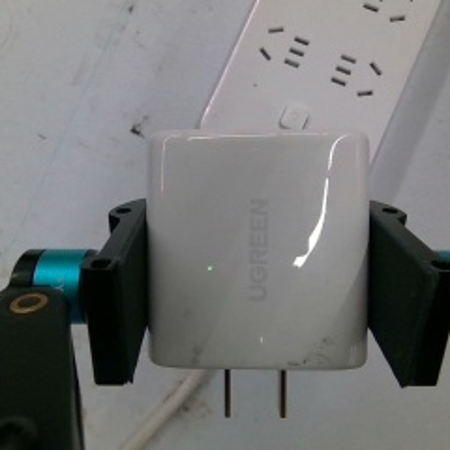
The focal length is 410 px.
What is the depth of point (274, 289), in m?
0.090
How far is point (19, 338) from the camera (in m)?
0.063
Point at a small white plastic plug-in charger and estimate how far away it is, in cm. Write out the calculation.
Pixel: (257, 199)
Edge pixels: (258, 134), (258, 368)
Span in pixels = 368 - 134 = 234 px
True span ≈ 5.3 cm
Distance = focal length * true span / span in pixels = 410 * 5.3 / 234 = 9.3 cm
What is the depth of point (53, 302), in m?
0.072
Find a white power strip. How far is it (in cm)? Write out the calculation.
Pixel: (325, 53)
Edge pixels: (235, 49), (405, 79)
Span in pixels = sqrt((405 - 235)^2 + (79 - 49)^2) = 173 px
True span ≈ 8.7 cm
Distance = focal length * true span / span in pixels = 410 * 8.7 / 173 = 20.6 cm
